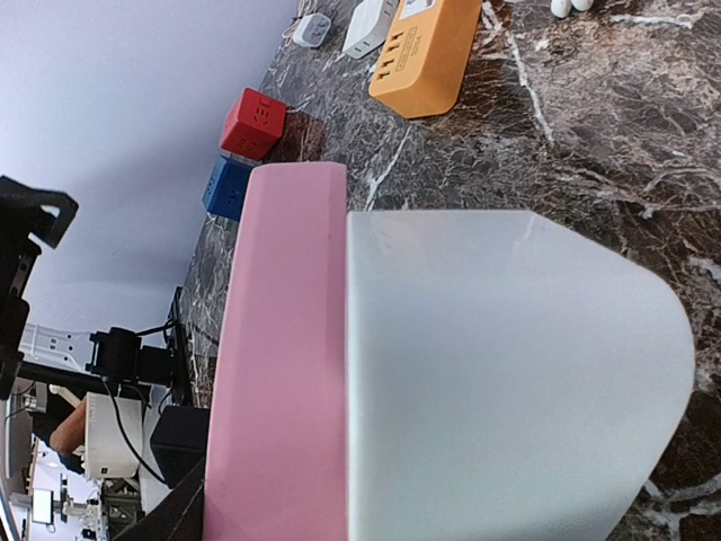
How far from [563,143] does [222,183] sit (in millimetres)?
333

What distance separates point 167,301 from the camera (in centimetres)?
73.7

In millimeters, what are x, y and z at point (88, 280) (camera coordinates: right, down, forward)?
(-518, 18, 646)

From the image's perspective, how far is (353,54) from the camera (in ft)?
1.032

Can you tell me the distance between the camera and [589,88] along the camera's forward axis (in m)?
0.134

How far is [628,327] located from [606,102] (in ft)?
0.419

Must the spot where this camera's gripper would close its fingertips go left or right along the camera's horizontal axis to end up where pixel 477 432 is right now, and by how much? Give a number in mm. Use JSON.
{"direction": "right", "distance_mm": 17}

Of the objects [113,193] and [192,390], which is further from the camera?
[113,193]

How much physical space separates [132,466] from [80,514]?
2.588 metres

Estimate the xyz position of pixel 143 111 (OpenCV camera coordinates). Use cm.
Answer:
(-36.2, -28.1, 57.2)

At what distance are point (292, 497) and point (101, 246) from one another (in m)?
0.738

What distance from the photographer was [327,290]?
0.093m

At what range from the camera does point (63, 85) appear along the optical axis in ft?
1.598

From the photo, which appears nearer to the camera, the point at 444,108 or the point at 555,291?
the point at 555,291

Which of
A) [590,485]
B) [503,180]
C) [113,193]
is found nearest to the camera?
[590,485]

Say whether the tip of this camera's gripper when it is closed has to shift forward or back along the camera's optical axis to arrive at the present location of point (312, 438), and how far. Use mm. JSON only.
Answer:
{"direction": "back", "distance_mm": 21}

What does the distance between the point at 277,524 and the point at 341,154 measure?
0.900ft

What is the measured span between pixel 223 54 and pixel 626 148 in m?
0.669

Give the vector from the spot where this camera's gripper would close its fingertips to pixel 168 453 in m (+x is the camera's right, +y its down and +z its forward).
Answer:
(-0.079, 0.027, 0.048)

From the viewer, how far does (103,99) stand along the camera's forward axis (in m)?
0.532

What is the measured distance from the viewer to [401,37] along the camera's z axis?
20.9cm

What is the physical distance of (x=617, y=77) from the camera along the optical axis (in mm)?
122

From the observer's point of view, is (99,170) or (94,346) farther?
(99,170)

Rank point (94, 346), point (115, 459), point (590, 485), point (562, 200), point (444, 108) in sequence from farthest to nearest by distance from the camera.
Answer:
point (115, 459) → point (94, 346) → point (444, 108) → point (562, 200) → point (590, 485)

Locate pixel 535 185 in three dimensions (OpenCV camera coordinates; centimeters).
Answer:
(8.1, -3.7, 15.2)

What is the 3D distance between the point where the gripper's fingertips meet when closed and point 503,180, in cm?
13.9

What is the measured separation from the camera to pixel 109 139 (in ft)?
1.854
